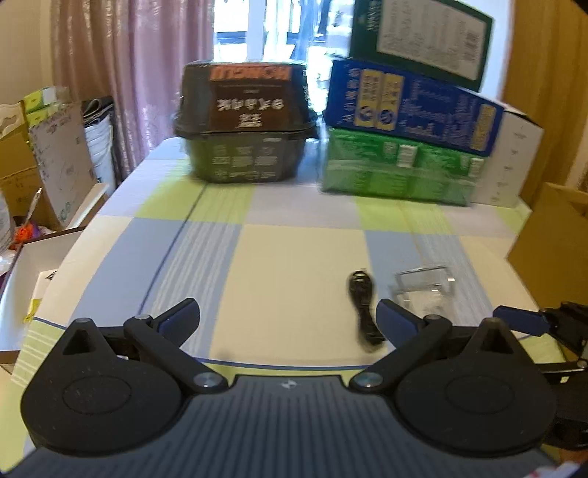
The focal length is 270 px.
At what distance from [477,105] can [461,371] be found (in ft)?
1.28

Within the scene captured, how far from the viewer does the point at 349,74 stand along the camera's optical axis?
0.935 ft

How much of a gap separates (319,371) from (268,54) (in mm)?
1556

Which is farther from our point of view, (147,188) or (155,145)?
(155,145)

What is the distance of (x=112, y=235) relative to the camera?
284 millimetres

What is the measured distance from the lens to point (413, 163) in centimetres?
34.7

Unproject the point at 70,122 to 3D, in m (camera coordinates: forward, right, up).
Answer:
(0.737, -0.843, 0.432)

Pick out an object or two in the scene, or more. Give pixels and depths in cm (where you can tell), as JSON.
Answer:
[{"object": "bag", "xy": [423, 291], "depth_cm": 24.7}, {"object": "cable", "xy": [364, 313]}]

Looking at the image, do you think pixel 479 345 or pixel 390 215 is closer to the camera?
pixel 479 345

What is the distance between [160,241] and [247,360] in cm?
17.2

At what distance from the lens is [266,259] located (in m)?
0.28

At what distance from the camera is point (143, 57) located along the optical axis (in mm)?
982

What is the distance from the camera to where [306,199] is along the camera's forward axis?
0.37 meters

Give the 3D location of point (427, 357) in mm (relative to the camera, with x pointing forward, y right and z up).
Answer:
(70, 42, -37)

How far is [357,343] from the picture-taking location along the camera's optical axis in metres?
0.21

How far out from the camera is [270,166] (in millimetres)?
373

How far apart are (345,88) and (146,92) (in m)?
1.24

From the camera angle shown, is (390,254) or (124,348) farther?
(390,254)
